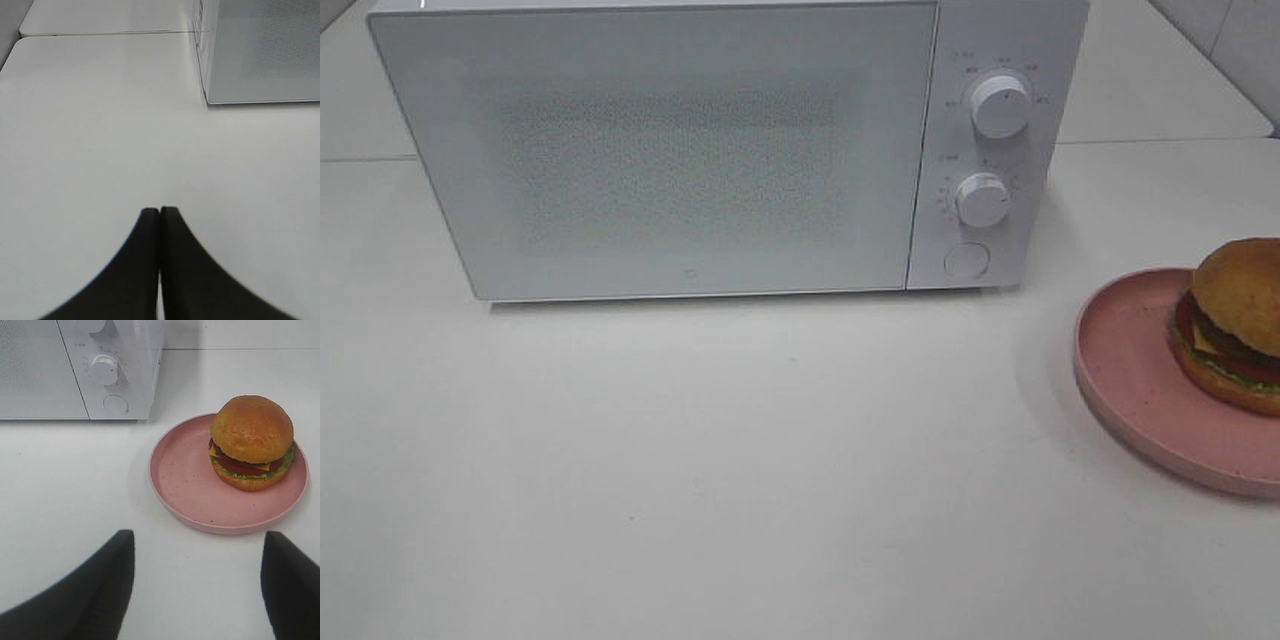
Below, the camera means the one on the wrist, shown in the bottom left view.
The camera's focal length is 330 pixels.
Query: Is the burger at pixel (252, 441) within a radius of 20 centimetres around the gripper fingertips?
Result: no
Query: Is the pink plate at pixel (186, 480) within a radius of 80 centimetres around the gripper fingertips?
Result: yes
